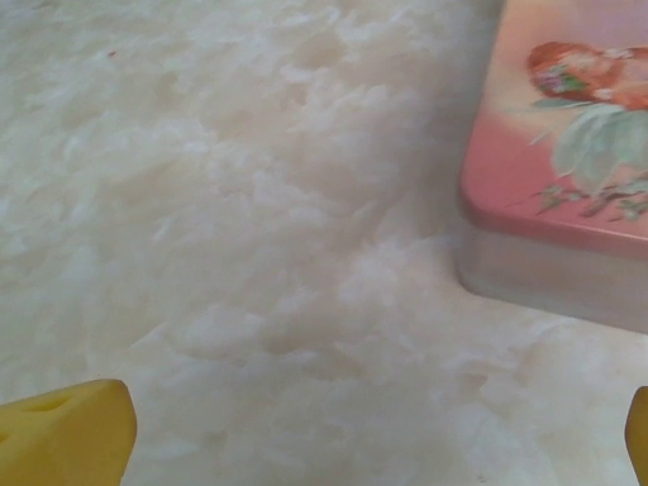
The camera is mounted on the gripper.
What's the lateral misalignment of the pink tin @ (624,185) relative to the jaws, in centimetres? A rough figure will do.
8 cm right

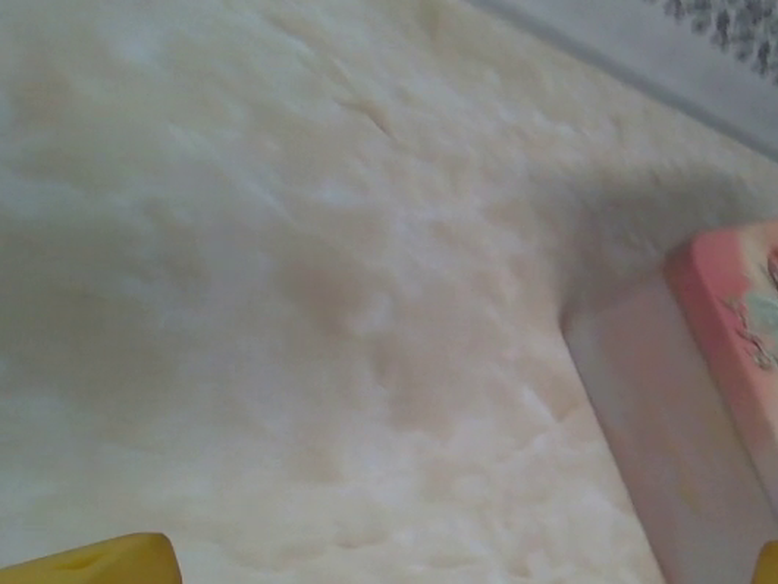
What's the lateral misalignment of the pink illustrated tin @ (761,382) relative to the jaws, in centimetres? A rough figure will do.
12 cm right

